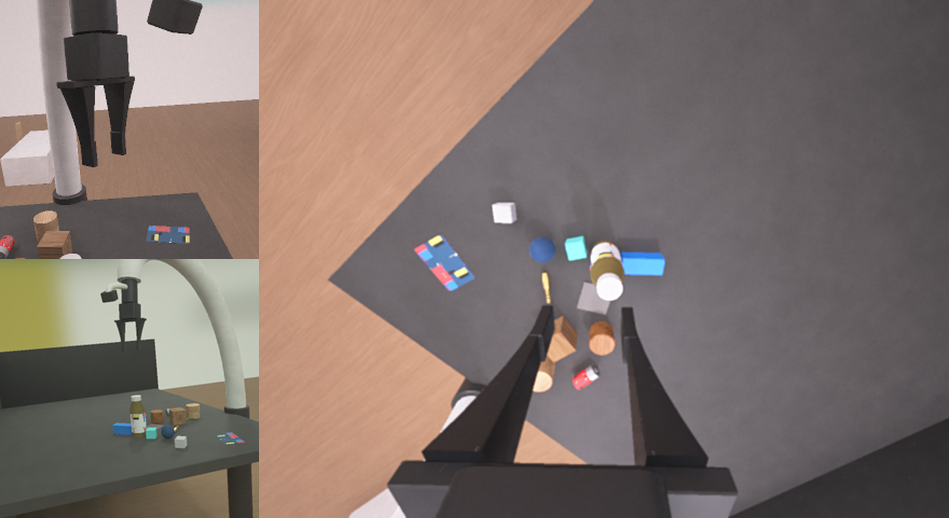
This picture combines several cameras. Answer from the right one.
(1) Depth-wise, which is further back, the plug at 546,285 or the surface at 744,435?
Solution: the surface at 744,435
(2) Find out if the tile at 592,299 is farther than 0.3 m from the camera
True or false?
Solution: true
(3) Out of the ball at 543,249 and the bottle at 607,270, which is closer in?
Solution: the bottle
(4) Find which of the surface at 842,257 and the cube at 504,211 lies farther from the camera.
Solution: the surface at 842,257
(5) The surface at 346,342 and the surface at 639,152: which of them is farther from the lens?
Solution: the surface at 346,342
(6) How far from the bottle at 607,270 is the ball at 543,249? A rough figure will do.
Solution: 0.11 m
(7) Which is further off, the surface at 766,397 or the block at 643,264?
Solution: the surface at 766,397
